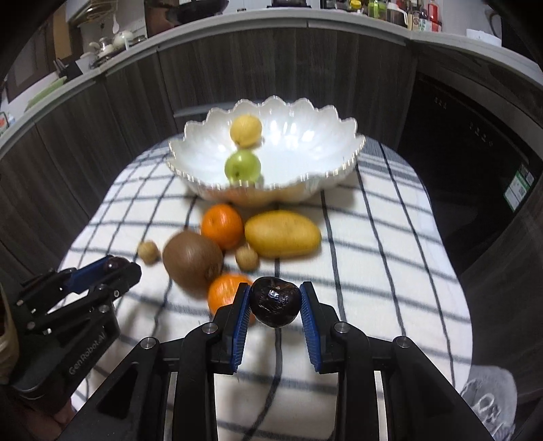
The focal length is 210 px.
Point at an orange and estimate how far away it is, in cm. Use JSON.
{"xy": [221, 222], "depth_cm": 20.6}
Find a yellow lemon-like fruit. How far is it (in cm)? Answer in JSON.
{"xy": [246, 130], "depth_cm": 31.0}
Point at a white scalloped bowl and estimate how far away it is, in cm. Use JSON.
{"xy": [308, 149], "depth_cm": 33.6}
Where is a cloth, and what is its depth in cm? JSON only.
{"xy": [381, 267], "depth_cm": 20.3}
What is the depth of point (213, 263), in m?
0.176
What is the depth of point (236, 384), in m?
0.139
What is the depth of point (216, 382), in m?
0.139
